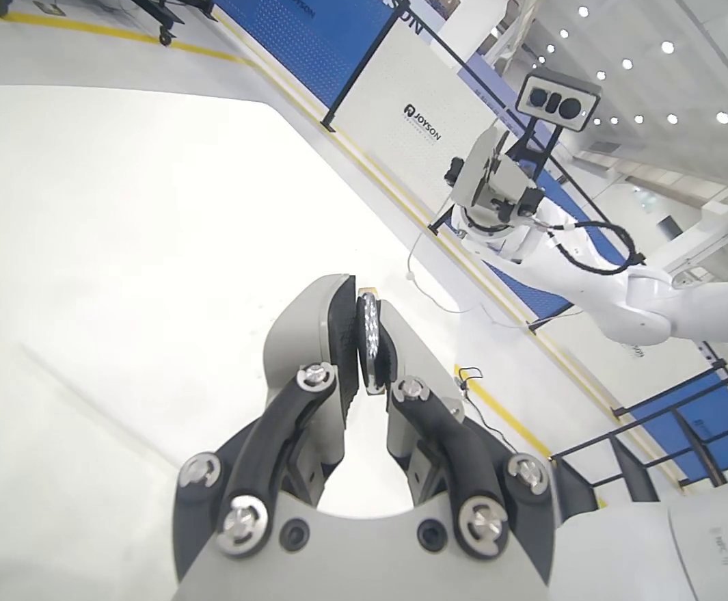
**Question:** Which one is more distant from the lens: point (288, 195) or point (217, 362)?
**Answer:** Farther: point (288, 195)

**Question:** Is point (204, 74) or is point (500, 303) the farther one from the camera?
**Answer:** Point (500, 303) is further away.

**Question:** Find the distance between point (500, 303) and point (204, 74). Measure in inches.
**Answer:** 126.9 in

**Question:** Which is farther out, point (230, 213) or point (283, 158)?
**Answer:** Point (283, 158) is further away.

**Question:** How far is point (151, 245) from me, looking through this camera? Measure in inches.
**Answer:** Point (151, 245) sits about 11.4 in away.

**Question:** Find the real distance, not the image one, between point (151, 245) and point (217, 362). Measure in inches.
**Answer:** 4.9 in or so.

